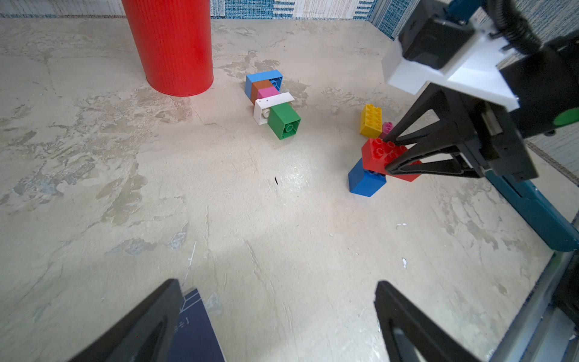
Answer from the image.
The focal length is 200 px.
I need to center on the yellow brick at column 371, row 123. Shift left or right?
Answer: right
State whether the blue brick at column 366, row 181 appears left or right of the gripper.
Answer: right
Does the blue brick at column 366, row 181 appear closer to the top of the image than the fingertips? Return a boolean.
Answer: true
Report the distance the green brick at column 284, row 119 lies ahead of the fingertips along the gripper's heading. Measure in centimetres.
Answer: 24.0 centimetres
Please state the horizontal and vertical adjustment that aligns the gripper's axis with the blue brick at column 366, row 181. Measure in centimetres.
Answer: 11.2 centimetres right, then 3.9 centimetres down
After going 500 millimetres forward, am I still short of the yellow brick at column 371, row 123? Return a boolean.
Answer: false
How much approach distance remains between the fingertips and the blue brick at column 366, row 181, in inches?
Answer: 6.8 inches
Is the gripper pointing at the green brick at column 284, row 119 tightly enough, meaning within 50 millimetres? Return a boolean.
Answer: true
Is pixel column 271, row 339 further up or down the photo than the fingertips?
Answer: down
